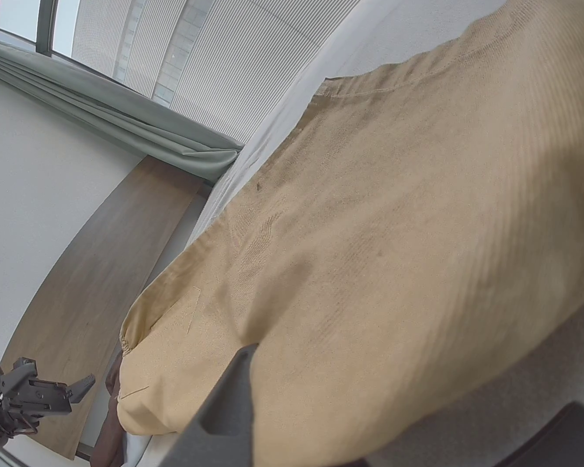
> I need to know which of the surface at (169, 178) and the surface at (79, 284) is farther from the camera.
surface at (169, 178)
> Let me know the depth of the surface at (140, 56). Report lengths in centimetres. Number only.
83.8
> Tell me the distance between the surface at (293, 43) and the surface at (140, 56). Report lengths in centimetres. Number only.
82.1
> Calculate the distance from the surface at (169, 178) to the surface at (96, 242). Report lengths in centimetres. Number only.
55.2
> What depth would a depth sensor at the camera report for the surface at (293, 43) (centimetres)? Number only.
81.9
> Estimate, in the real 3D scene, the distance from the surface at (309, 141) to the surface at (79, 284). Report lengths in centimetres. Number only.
101.2
